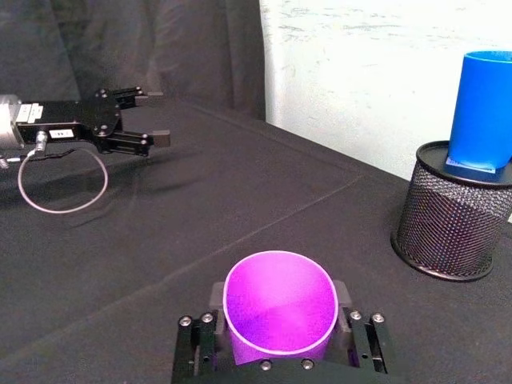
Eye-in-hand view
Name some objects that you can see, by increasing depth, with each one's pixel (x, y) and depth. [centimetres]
blue cup: [481, 138], 24.1 cm
black mesh pen holder: [453, 219], 25.0 cm

